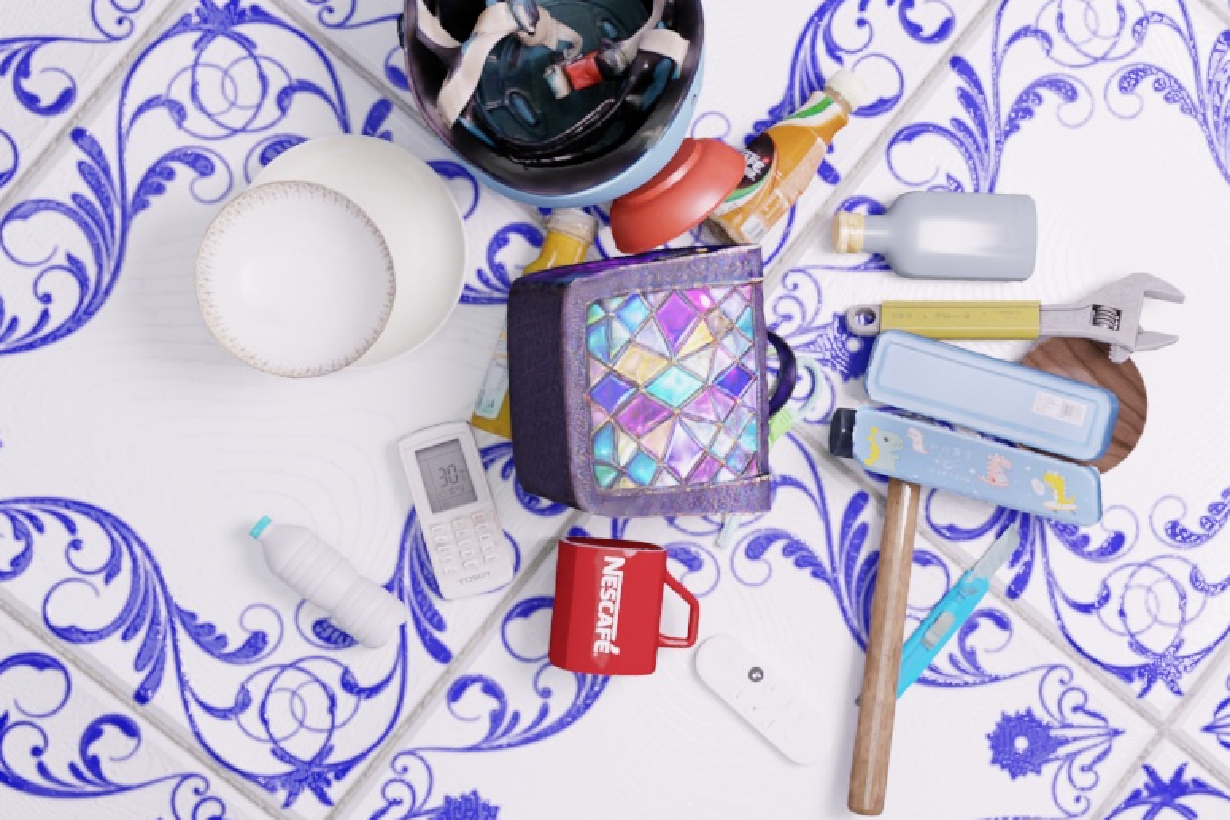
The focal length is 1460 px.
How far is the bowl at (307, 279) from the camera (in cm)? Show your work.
Edge pixels: (194, 279), (395, 279)
Physical span across the line of sight ~ 15.0 cm
Span in the image = 395 - 194 = 201 px
Depth = focal length * physical span / span in the image = 1460 * 15.0 / 201 = 109.0 cm
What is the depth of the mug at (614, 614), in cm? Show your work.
Edge pixels: (552, 608), (700, 607)
Physical span across the line of sight ~ 11.6 cm
Span in the image = sqrt((700 - 552)**2 + (608 - 607)**2) = 148 px
Depth = focal length * physical span / span in the image = 1460 * 11.6 / 148 = 114.4 cm
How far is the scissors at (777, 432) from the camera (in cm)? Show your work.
Edge pixels: (809, 361), (725, 551)
Physical span across the line of sight ~ 16.9 cm
Span in the image = sqrt((809 - 725)**2 + (551 - 361)**2) = 208 px
Depth = focal length * physical span / span in the image = 1460 * 16.9 / 208 = 118.6 cm
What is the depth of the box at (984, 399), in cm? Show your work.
Edge pixels: (838, 412), (1101, 481)
Physical span across the line of sight ~ 21.7 cm
Span in the image = sqrt((1101 - 838)**2 + (481 - 412)**2) = 272 px
Depth = focal length * physical span / span in the image = 1460 * 21.7 / 272 = 116.5 cm
